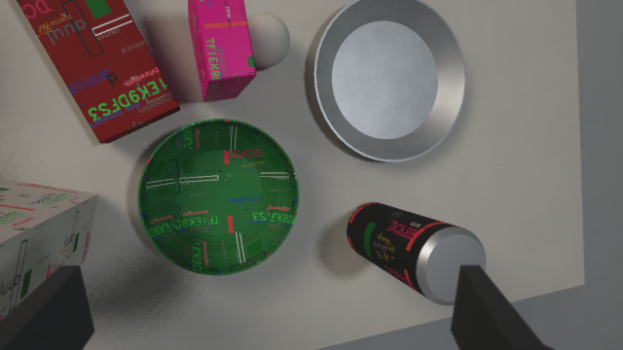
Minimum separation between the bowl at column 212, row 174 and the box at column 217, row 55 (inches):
0.7
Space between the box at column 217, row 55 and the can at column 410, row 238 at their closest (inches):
5.8
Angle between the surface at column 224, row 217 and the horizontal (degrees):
0
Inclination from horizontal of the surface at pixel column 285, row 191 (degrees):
59
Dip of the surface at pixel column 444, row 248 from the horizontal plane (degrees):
0
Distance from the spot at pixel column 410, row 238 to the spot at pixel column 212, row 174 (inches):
6.7
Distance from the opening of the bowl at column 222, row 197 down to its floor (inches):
1.4
